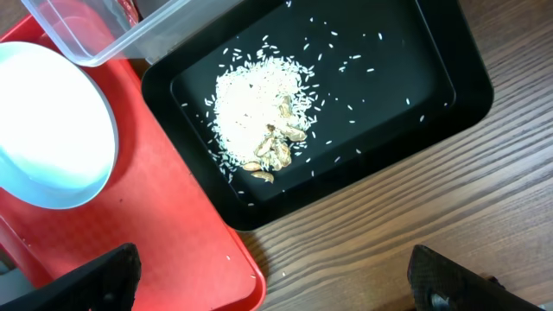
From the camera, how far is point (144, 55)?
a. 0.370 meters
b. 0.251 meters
b

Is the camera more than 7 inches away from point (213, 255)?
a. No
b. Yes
b

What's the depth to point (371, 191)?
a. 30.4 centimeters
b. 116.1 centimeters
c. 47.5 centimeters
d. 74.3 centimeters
a

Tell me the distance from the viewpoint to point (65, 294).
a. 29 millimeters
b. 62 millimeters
b

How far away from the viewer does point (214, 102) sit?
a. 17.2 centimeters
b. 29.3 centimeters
b

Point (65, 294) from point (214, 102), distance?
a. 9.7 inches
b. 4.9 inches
a

